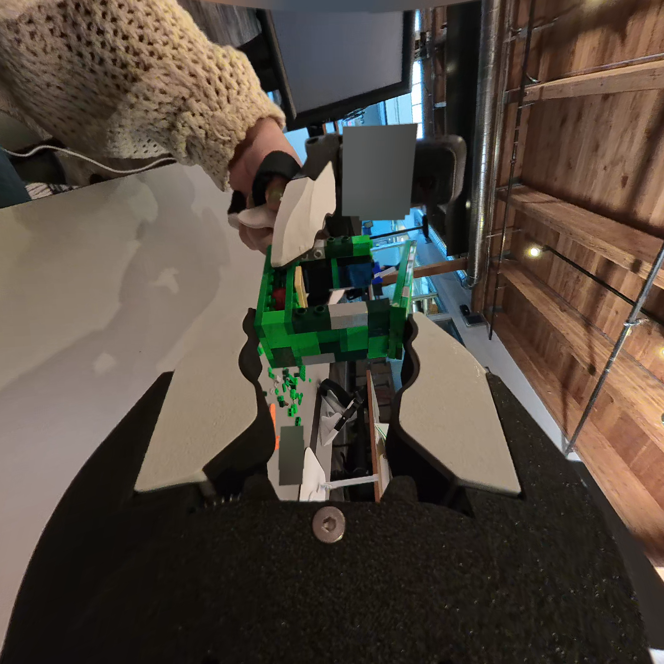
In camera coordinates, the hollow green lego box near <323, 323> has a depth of 11.9 cm.
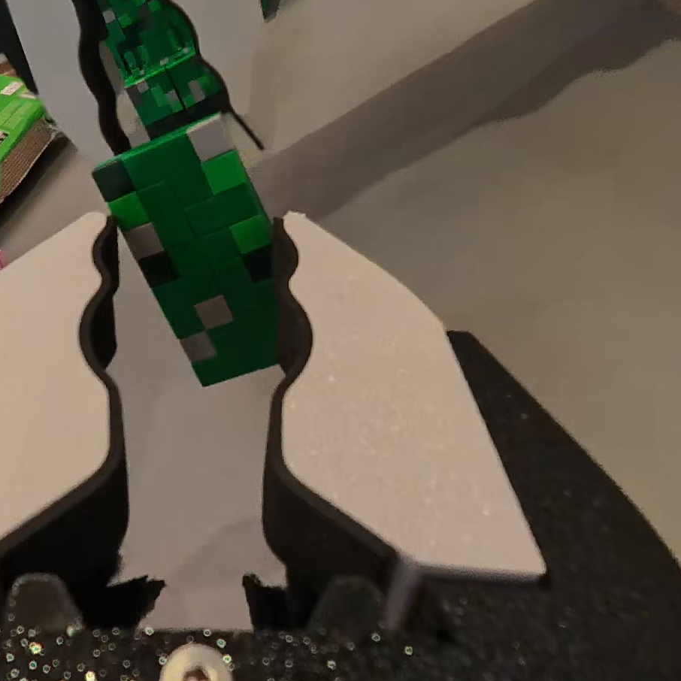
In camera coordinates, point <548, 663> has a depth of 6.5 cm.
